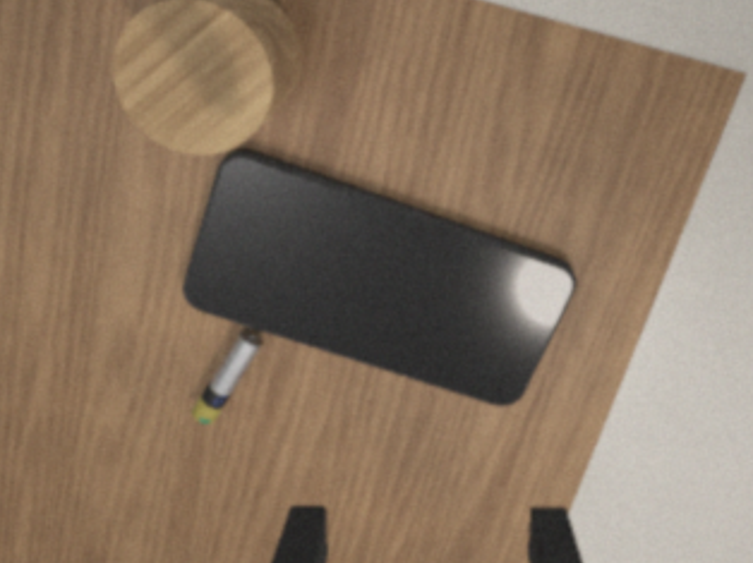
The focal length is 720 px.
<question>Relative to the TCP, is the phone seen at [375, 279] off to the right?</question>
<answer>no</answer>
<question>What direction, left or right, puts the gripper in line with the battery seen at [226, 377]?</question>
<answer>left</answer>
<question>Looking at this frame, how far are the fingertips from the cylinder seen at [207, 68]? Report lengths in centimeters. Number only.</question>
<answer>14.0</answer>
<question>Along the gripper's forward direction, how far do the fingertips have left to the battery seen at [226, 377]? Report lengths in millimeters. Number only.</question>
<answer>140</answer>
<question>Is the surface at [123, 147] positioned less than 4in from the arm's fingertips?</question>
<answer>no</answer>
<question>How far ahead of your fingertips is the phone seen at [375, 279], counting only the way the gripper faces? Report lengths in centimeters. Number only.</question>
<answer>14.1</answer>
